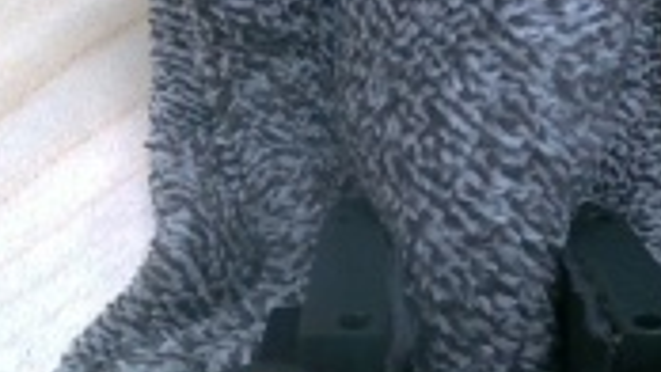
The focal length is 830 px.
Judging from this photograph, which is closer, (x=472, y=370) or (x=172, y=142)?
(x=472, y=370)

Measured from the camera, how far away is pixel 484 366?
0.246 ft

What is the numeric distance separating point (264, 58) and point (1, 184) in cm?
5.0

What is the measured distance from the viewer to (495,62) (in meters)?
0.074

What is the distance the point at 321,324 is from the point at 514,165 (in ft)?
0.073

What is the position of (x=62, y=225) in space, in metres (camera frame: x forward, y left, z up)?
(0.119, 0.037, -0.006)

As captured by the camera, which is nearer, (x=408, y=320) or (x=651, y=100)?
(x=408, y=320)

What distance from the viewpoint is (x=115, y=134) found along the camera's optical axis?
12.4 cm

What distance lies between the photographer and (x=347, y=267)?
0.079m

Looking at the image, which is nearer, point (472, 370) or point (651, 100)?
point (472, 370)

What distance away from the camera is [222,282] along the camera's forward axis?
0.094 meters

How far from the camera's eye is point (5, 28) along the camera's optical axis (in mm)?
128

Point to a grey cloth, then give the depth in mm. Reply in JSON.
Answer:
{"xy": [419, 43], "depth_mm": 78}

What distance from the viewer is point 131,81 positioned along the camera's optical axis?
127 millimetres

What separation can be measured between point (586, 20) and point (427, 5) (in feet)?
0.049

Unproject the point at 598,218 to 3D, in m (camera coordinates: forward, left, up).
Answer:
(0.084, -0.028, -0.003)

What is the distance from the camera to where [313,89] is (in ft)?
0.301
